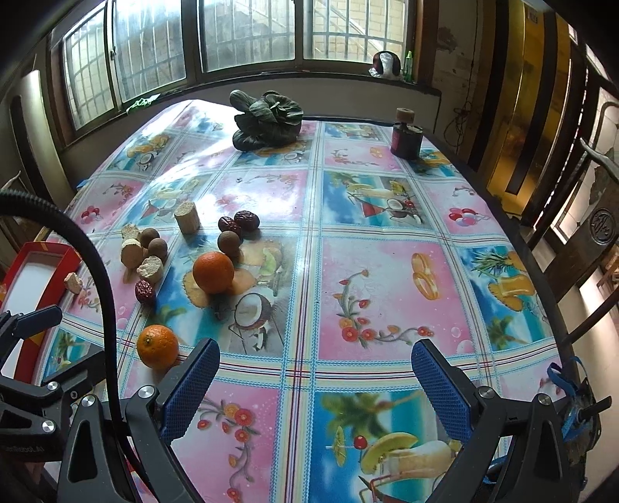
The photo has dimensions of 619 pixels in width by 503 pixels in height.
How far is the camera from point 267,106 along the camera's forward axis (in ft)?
1.23

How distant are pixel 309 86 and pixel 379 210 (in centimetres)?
111.2

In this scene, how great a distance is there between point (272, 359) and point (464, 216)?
28.6cm

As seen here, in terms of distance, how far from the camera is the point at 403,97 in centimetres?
94.6

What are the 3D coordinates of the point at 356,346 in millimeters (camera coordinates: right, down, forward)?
(33, 51, 164)

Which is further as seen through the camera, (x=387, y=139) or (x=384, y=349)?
(x=387, y=139)

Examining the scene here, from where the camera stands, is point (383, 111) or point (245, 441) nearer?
point (245, 441)

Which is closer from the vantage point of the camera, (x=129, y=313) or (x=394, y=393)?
(x=394, y=393)

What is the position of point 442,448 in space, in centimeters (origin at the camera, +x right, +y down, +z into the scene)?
(8.7, 11.6, 11.0)

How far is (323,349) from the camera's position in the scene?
0.16 meters

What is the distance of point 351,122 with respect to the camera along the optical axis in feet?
1.71

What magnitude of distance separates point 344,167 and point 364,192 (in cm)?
7.9

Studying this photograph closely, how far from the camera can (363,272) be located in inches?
8.16

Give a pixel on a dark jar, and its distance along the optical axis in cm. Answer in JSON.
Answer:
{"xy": [405, 137], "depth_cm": 34.8}

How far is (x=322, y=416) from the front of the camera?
0.435ft

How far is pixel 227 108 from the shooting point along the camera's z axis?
47.1 cm

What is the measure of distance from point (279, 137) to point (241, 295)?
0.34 meters

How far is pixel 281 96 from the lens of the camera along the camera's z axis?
0.41 metres
